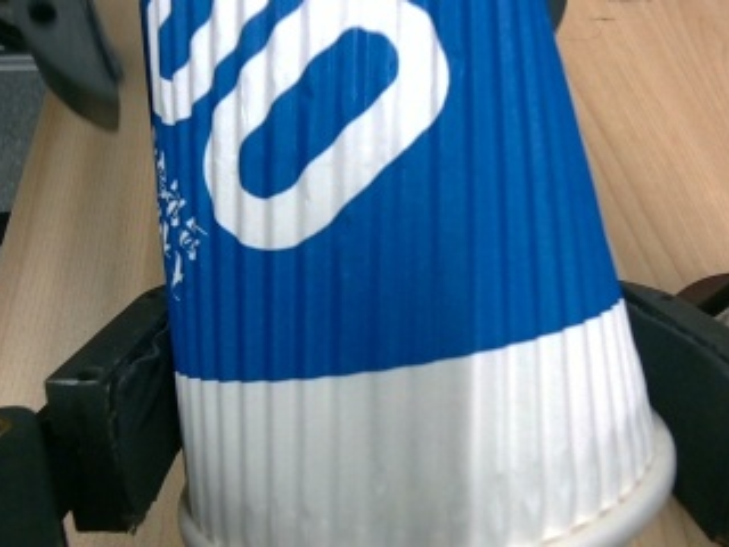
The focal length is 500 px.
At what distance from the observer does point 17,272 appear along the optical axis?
176 mm

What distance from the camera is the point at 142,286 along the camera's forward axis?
17.6 centimetres

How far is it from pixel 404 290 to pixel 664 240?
194 millimetres

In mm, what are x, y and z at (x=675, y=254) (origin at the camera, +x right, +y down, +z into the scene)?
(127, -8, 202)

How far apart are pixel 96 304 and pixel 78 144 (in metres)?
0.08

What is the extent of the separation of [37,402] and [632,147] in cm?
26.1

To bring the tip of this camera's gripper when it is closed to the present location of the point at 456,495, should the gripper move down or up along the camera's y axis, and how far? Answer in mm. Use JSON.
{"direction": "down", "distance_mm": 18}

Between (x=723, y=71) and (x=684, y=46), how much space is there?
25 mm

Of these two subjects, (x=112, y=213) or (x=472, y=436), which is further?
(x=112, y=213)

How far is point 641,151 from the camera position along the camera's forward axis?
0.23m

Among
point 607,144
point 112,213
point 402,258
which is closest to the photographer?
point 402,258

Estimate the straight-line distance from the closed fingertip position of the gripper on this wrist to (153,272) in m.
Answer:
0.11

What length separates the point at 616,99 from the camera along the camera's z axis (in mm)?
252

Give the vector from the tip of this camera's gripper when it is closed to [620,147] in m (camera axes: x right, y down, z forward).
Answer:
(0.113, -0.066, 0.121)

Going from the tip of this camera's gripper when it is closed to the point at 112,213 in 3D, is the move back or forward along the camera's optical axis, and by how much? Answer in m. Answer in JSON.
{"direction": "forward", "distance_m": 0.079}

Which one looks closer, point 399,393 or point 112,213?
point 399,393

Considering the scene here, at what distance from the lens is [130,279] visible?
0.18m

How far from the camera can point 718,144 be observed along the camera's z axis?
9.40 inches

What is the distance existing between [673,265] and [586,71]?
0.12m

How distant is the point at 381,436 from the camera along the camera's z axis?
0.06m

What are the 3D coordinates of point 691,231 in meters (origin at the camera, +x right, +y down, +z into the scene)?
(0.138, -0.018, 0.209)

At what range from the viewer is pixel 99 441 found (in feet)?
0.20

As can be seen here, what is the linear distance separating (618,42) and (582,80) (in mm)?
47

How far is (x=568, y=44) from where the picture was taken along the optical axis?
0.27 metres

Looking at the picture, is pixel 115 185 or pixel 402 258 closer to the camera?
pixel 402 258

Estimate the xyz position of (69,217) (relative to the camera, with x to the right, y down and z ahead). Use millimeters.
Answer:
(-114, -22, 190)

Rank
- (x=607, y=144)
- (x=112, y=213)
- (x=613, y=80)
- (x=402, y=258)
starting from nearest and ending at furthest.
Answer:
(x=402, y=258) → (x=112, y=213) → (x=607, y=144) → (x=613, y=80)
